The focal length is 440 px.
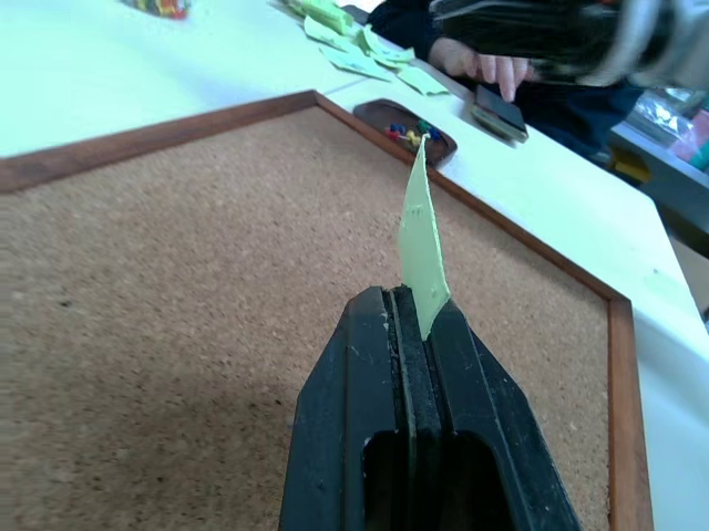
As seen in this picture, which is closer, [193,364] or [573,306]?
[193,364]

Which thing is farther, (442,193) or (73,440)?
(442,193)

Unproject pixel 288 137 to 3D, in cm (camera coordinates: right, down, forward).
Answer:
(-4.4, -9.3, 30.1)

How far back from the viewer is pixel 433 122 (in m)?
0.493

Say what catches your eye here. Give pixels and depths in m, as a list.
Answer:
- small dark wooden tray (407, 117): 0.437 m

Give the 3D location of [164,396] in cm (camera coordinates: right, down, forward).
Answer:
(-6.0, 4.0, 13.9)

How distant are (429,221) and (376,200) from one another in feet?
0.666

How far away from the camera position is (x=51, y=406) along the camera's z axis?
0.124 meters

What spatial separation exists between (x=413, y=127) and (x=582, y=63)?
0.179 metres

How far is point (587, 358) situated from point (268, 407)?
0.196 metres

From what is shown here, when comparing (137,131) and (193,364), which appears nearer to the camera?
(193,364)

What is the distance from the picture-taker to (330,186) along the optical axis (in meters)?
0.274

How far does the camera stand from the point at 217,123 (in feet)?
0.893

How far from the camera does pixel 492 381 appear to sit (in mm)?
66

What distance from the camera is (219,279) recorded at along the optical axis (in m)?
0.184

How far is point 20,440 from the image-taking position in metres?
0.116

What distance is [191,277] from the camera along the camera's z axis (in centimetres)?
17.9

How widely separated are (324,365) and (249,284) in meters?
0.127
